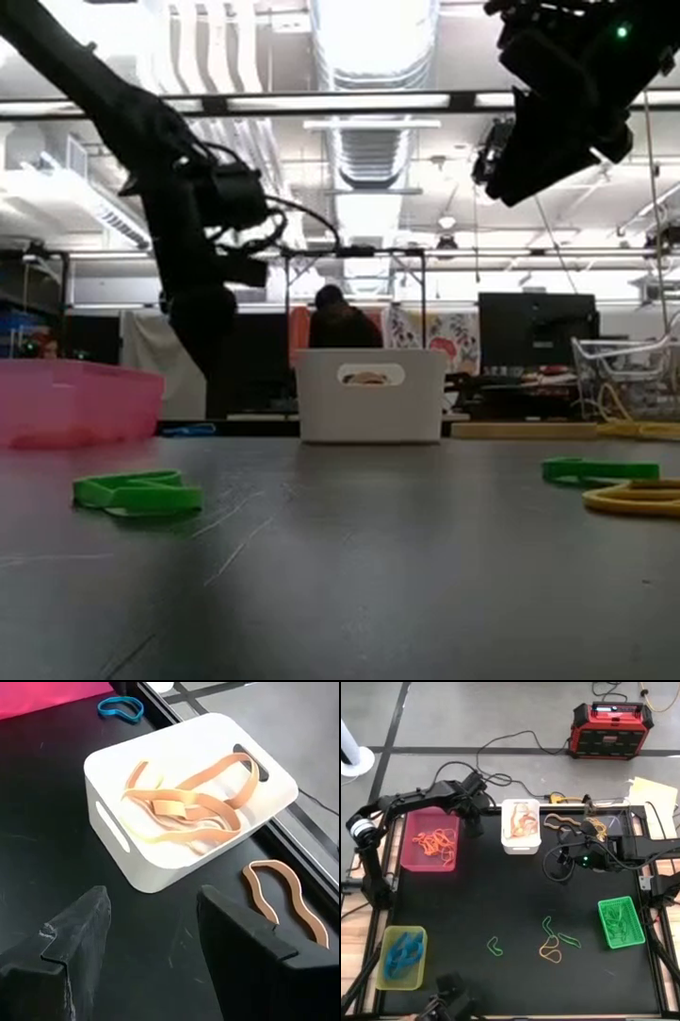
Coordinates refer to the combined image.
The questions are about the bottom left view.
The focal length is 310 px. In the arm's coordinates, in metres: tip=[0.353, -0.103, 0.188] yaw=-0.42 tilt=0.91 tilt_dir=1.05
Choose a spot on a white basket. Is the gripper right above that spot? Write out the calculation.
White basket: at (191, 799)
Where the gripper would land: (113, 980)
Error right in the picture ≈ 0.084 m
Error up in the picture ≈ 0.193 m
Picture right, in the arm's axes = (cos(yaw), sin(yaw)) = (cos(-0.42), sin(-0.42)) = (0.913, -0.408)
Picture up, in the arm's axes = (-sin(yaw), cos(yaw)) = (0.408, 0.913)
Move = error right * picture right + error up * picture up = 0.084 * (0.913, -0.408) + 0.193 * (0.408, 0.913) = (0.155, 0.142) m
New position = tip + move = (0.353, -0.103) + (0.155, 0.142) = (0.508, 0.039) m
Distance to move = sqrt(0.155^2 + 0.142^2) = 0.210 m
Lined up (within 0.02 m)? 0.210 >= 0.02, so no
